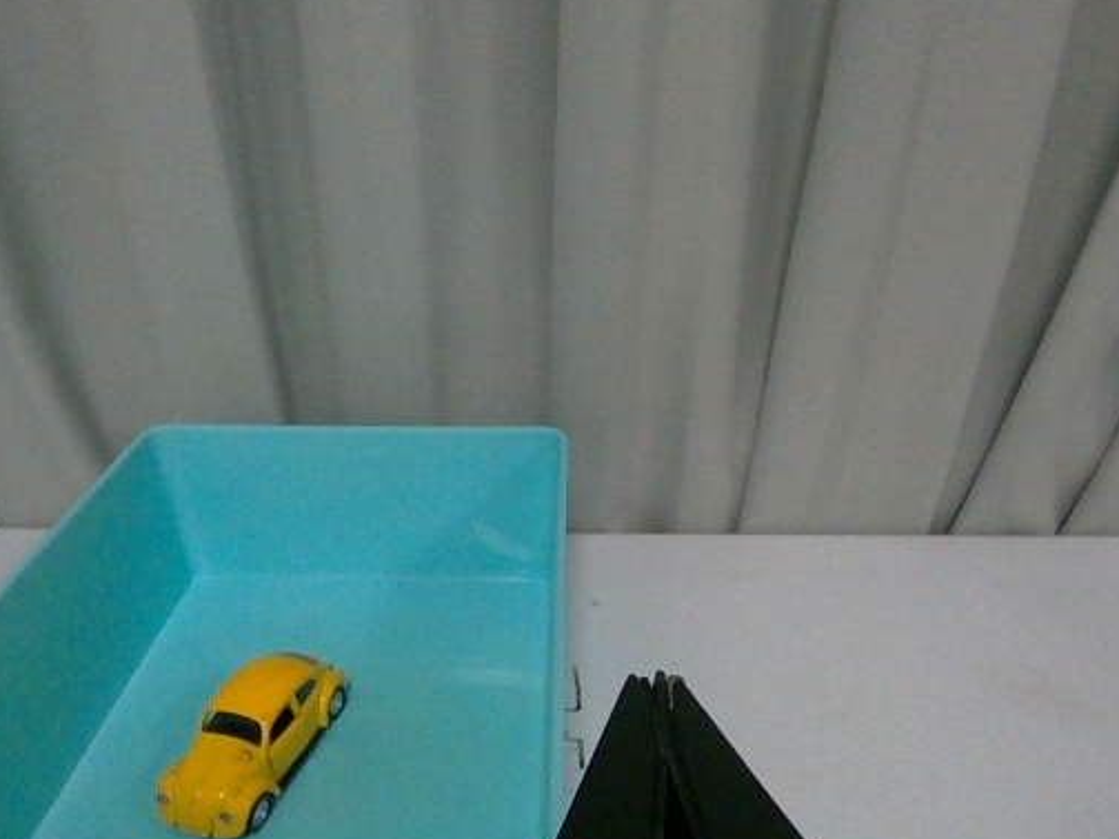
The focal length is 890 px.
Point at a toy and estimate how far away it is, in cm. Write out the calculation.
Position in the image: (263, 720)
Edge pixels: (191, 831), (308, 658)
Apparent size = sqrt((308 - 191)**2 + (831 - 658)**2) = 209 px
Actual size ~ 9.0 cm
Depth = focal length * actual size / apparent size = 890 * 9.0 / 209 = 38.3 cm
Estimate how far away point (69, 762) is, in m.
0.412
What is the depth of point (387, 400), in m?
0.542
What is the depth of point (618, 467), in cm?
57.1
